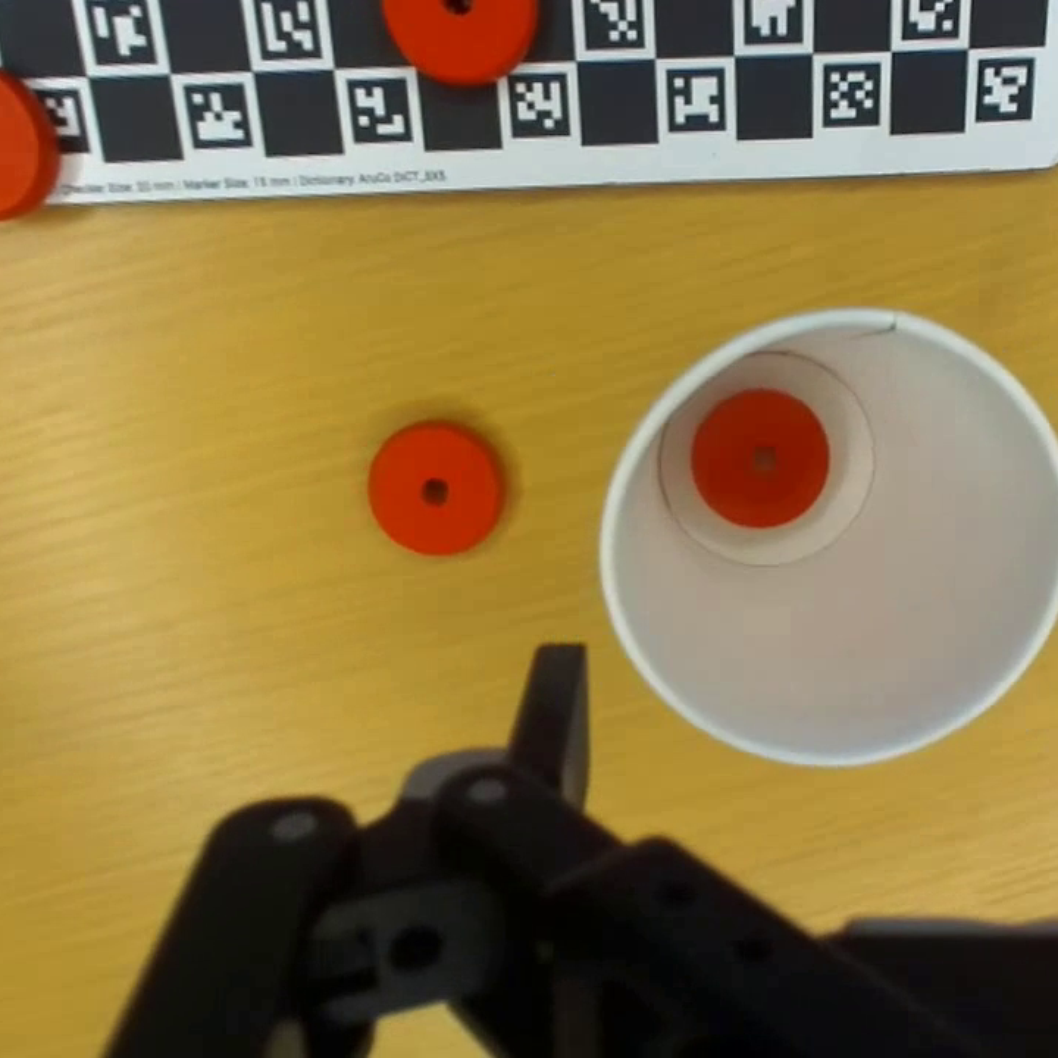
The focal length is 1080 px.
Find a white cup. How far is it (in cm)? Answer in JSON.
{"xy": [832, 634], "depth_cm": 25.6}
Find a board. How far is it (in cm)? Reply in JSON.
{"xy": [219, 97], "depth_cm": 26.8}
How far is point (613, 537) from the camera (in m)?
0.196
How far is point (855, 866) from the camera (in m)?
0.340
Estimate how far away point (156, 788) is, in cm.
32.1
